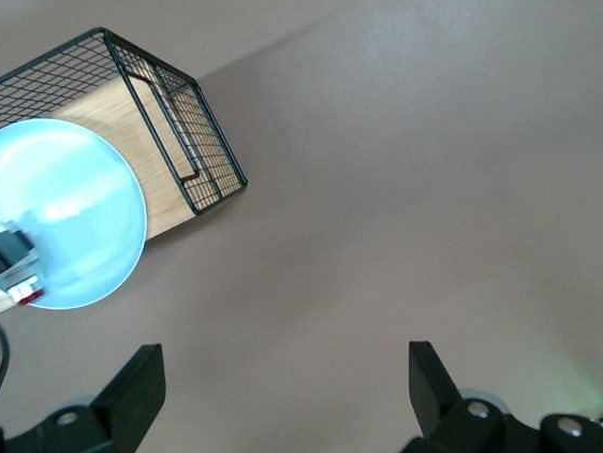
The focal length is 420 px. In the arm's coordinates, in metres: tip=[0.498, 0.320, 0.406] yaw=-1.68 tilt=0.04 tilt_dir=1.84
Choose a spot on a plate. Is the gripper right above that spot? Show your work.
Plate: at (76, 198)
Going straight down, the gripper lands at: (314, 202)
Error right in the picture ≈ -0.227 m
Error up in the picture ≈ 0.032 m
Picture right, in the arm's axes = (cos(yaw), sin(yaw)) = (cos(-1.68), sin(-1.68)) = (-0.109, -0.994)
Picture up, in the arm's axes = (-sin(yaw), cos(yaw)) = (0.994, -0.109)
Move = error right * picture right + error up * picture up = -0.227 * (-0.109, -0.994) + 0.032 * (0.994, -0.109) = (0.057, 0.222) m
Goal = tip + move = (0.498, 0.320) + (0.057, 0.222) = (0.555, 0.542) m
Length of the move = sqrt(0.057^2 + 0.222^2) = 0.229 m
Lined up (within 0.02 m)? 0.229 >= 0.02, so no
